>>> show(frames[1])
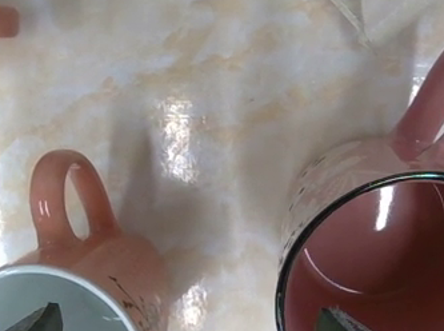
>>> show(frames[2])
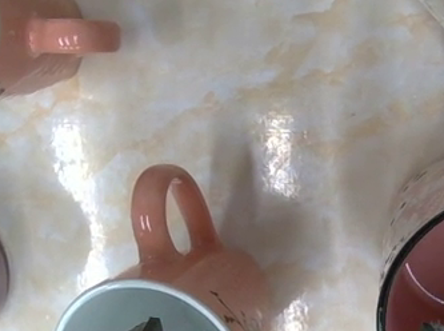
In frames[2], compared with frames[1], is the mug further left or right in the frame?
right
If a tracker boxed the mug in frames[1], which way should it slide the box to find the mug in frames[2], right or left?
right
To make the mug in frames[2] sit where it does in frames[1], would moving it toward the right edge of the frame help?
no
